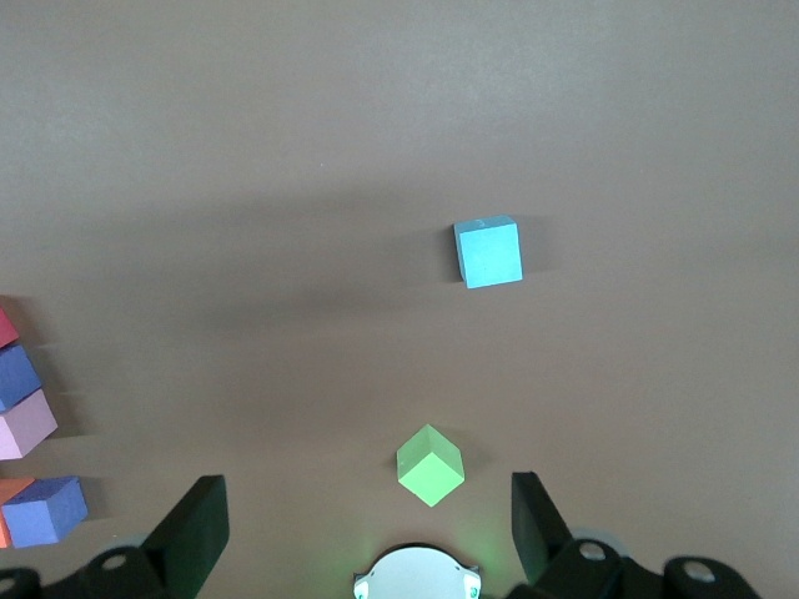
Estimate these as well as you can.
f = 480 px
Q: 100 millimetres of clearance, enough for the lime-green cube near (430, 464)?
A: Yes.
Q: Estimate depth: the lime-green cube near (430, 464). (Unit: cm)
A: 58.4 centimetres.
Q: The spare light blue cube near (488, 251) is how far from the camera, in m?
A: 0.493 metres.
